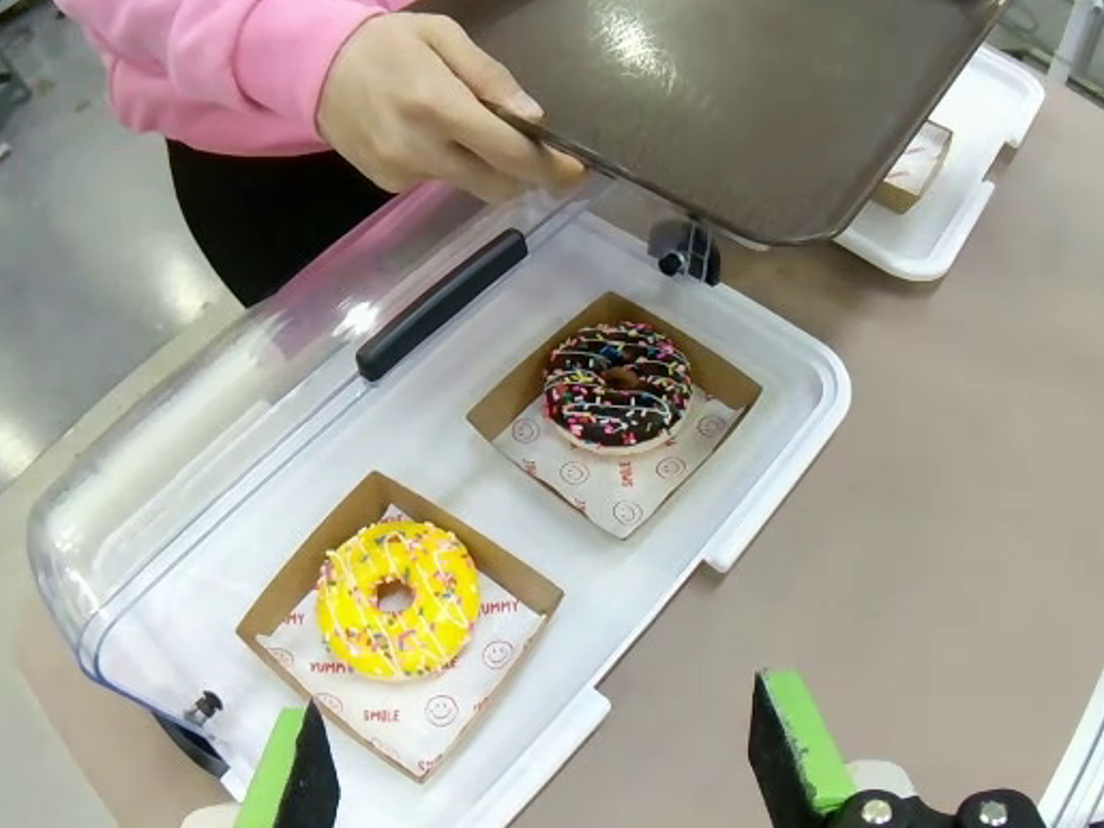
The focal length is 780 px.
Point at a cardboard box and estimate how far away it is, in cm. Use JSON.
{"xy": [479, 672], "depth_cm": 42.7}
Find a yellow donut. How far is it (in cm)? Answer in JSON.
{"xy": [386, 644], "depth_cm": 41.0}
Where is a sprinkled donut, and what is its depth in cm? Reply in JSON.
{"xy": [616, 387], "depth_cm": 47.4}
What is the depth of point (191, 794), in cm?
40.4
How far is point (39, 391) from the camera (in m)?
1.773
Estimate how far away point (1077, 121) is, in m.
0.674
